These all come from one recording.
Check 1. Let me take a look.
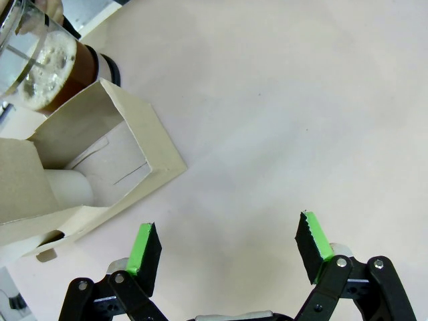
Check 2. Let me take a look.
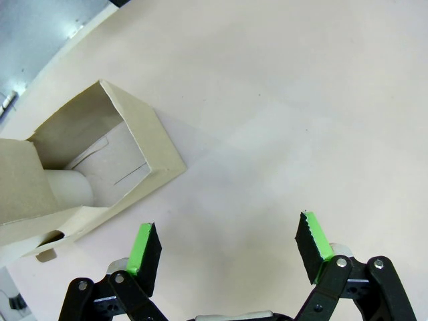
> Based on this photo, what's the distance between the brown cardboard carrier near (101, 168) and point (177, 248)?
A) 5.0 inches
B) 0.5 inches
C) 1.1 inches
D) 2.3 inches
A
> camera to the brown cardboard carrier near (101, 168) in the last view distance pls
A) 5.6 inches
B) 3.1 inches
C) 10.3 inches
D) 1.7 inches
C
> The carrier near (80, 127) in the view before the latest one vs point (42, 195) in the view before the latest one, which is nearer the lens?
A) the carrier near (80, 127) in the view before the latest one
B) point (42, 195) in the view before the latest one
B
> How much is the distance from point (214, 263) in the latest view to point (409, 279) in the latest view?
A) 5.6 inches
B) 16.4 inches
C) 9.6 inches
C
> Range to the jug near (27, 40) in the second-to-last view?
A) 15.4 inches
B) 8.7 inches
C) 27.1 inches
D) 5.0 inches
D
